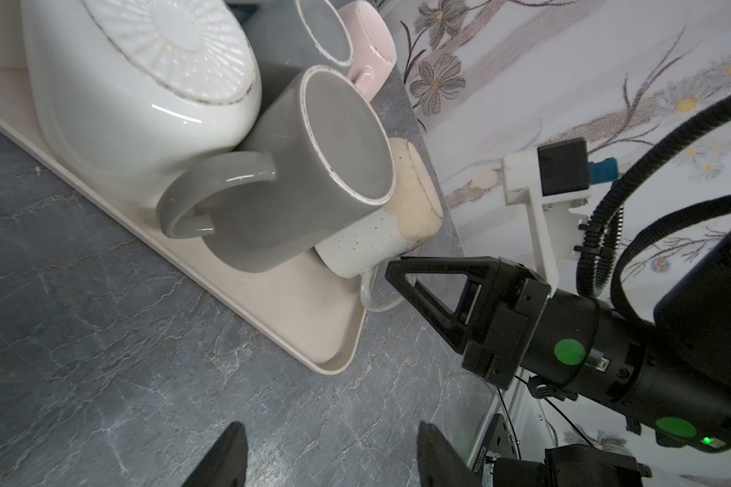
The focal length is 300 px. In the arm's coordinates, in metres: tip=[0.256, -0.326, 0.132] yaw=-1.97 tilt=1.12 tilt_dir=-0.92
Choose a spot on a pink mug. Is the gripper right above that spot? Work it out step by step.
Pink mug: pixel (371, 39)
Spot straight below the gripper: (182, 425)
Offset right in the picture ~ 0.048 m
Offset up in the picture ~ 0.249 m
Picture right, in the arm's axes = (cos(yaw), sin(yaw)) = (cos(-1.97), sin(-1.97)) = (-0.389, -0.921)
Picture up, in the arm's axes = (-sin(yaw), cos(yaw)) = (0.921, -0.389)
Move = offset right * picture right + offset up * picture up = 0.048 * (-0.389, -0.921) + 0.249 * (0.921, -0.389) = (0.211, -0.141) m
New position = tip + move = (0.256, -0.326) + (0.211, -0.141) = (0.467, -0.467) m
Distance to move = sqrt(0.211**2 + (-0.141)**2) = 0.254 m
Lined up (within 0.02 m)? 0.254 >= 0.02, so no
